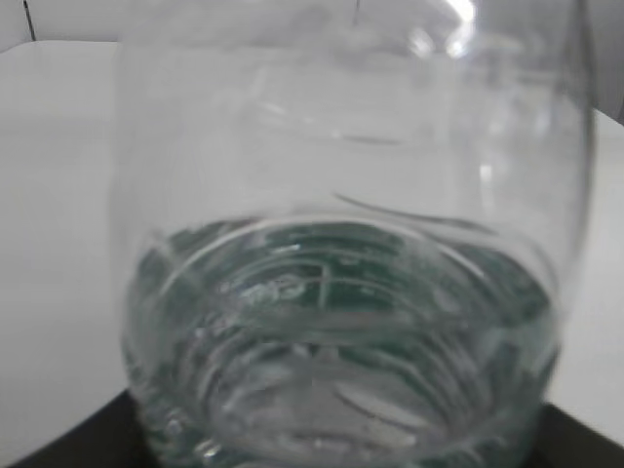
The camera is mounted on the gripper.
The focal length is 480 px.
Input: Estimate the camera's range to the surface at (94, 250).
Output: 0.244 m.
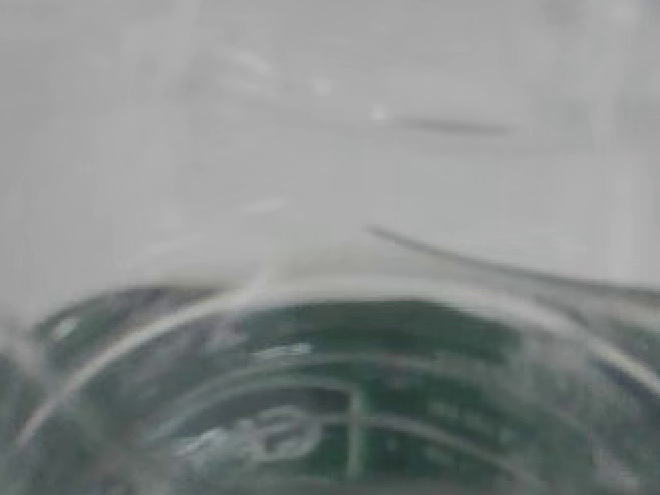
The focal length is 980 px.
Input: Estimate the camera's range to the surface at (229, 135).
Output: 0.350 m.
